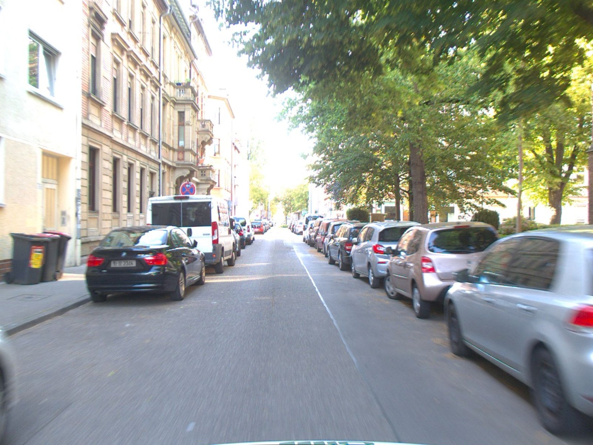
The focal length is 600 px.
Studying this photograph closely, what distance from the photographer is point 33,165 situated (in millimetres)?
14687

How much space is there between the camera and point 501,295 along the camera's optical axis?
18.2 ft

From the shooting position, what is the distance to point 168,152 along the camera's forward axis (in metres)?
33.7

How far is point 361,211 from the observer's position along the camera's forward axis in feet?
159

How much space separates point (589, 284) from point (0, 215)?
12.2 m

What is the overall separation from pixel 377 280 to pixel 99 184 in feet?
35.9

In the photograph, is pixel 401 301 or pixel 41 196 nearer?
pixel 401 301

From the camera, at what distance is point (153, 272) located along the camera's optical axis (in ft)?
35.0

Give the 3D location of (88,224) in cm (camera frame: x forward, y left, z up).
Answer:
(1894, 658, -5)

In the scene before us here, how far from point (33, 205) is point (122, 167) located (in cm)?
902

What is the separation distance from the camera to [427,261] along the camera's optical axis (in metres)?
9.66

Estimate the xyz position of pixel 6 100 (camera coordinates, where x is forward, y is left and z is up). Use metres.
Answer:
(13.25, 6.43, 2.58)

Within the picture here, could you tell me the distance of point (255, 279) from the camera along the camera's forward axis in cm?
1538

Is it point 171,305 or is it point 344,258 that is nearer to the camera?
point 171,305

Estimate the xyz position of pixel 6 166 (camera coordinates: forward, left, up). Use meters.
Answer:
(13.26, 6.43, 1.19)

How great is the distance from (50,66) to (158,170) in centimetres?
1395

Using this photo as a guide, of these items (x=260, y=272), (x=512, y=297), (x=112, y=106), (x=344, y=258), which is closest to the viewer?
(x=512, y=297)

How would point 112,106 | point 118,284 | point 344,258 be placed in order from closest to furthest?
point 118,284
point 344,258
point 112,106

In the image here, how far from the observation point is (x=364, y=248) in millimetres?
15021

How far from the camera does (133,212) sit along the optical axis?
25573mm

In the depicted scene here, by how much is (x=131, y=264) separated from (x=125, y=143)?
13.6m

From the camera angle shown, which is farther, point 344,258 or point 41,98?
point 344,258

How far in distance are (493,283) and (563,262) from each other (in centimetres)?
118
